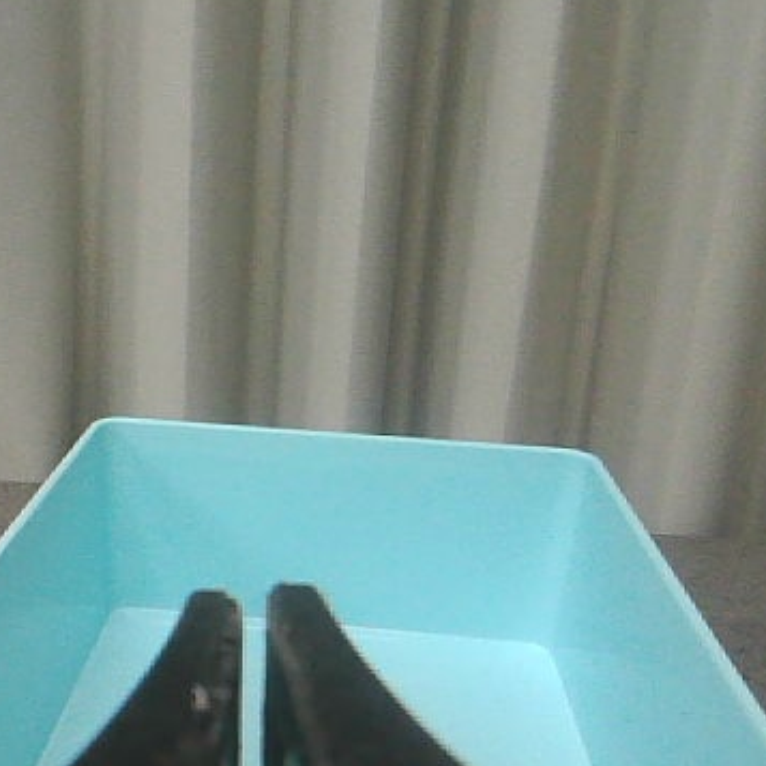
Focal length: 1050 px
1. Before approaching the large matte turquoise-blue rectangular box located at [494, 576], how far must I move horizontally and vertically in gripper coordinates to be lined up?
Right: 4.9 in, then down: 7.3 in
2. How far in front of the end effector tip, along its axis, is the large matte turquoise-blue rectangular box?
14.2 in
